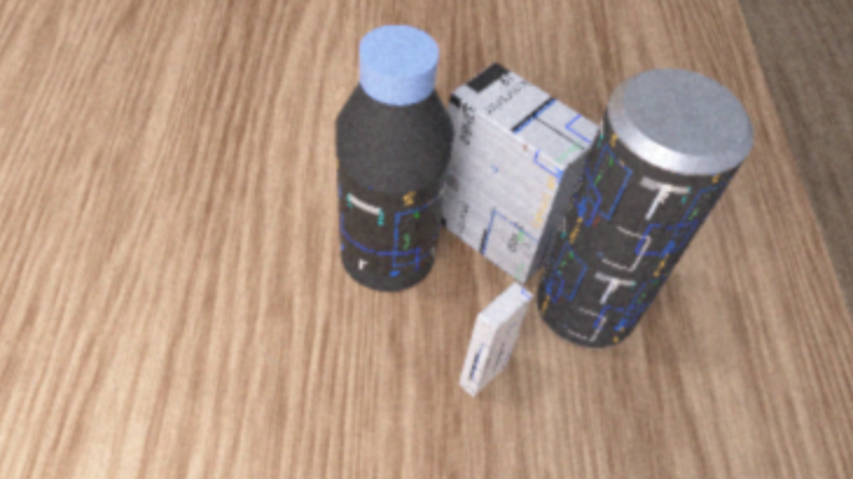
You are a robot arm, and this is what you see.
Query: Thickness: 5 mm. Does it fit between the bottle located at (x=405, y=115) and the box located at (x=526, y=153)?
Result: yes
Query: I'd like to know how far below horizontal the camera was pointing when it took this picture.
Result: 52°
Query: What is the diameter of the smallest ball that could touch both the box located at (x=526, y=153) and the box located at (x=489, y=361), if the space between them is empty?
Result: 45 mm
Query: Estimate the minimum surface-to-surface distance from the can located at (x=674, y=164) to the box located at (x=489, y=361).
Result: 30 mm
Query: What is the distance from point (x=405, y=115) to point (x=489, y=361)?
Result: 110 mm
